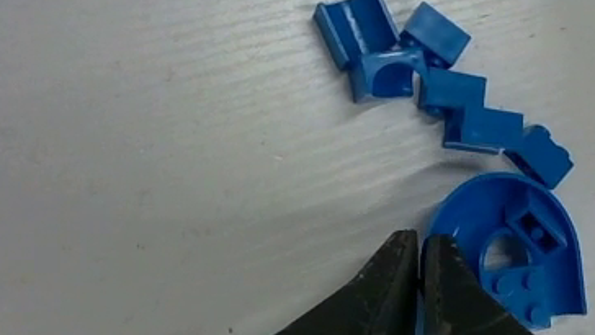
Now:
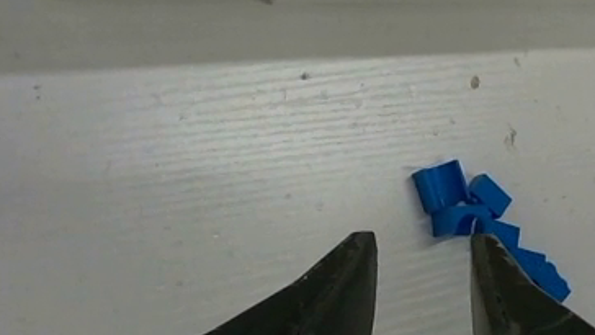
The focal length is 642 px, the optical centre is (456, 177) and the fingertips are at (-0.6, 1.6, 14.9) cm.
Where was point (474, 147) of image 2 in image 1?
out of view
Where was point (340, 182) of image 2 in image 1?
[200, 37]
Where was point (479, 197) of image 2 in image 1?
[418, 39]
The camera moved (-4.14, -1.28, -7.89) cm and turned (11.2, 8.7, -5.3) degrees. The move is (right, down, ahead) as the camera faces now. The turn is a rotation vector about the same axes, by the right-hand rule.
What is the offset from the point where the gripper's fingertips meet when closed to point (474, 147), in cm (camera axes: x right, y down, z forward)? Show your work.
Same point in image 1: out of view, so can't triangulate
Depth by eye ≈ 25.4 cm
Right of the camera = (x - centre x) · depth / focal length = (474 - 456) · 25.4 / 642 = 0.7 cm
Down from the camera = (y - centre y) · depth / focal length = (147 - 177) · 25.4 / 642 = -1.2 cm
Offset = (right, down, depth) - fingertips = (0.7, -1.2, 25.4) - (-0.6, 1.6, 14.9) = (1.3, -2.8, 10.5) cm
Between the fingers? no
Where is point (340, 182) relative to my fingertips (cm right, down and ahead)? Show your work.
Same point in image 1: (200, 37)
Lens distortion: small
With the camera's turn undone = (200, 37) rotated by (-11.2, -8.7, 5.3) degrees = (97, 131)
Disparity in x = 97 - 340 = -243 px
Pixels from centre = 97 - 456 = -359 px
Depth = (focal length · move right - pixels from centre · move ahead) / disparity = (642 · (-4.14) - (-359) · (-7.89)) / (-243) = (-2657.88 - 2832.51) / (-243) = -5490.39 / (-243) = 22.6 cm
Right of the camera = (x - centre x) · depth / focal length = (340 - 456) · 22.6 / 642 = -4.1 cm
Down from the camera = (y - centre y) · depth / focal length = (182 - 177) · 22.6 / 642 = 0.2 cm
Offset = (right, down, depth) - fingertips = (-4.1, 0.2, 22.6) - (-0.6, 1.6, 14.9) = (-3.5, -1.4, 7.7) cm
Between the fingers? no
